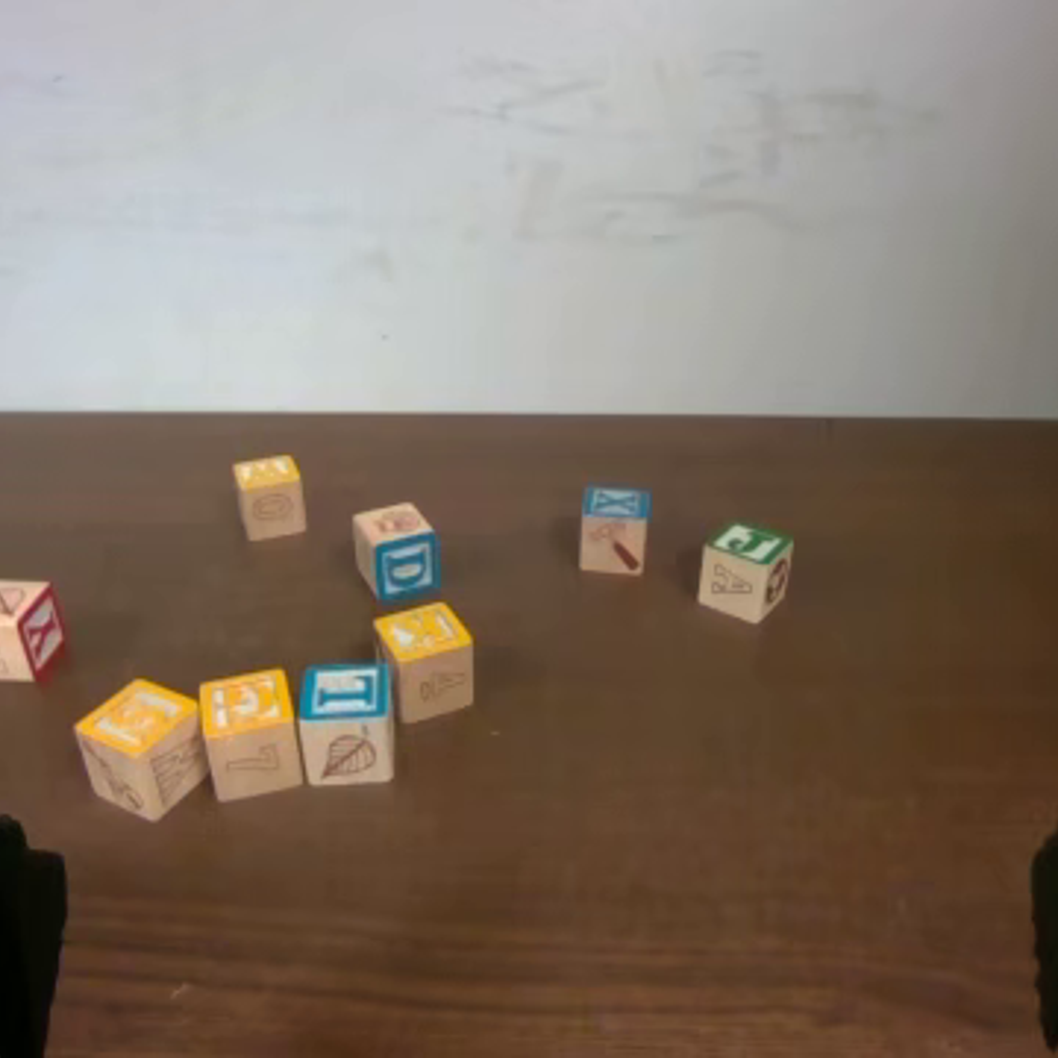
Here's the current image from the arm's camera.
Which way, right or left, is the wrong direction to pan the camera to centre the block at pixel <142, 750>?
right

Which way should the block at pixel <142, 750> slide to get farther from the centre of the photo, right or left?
left

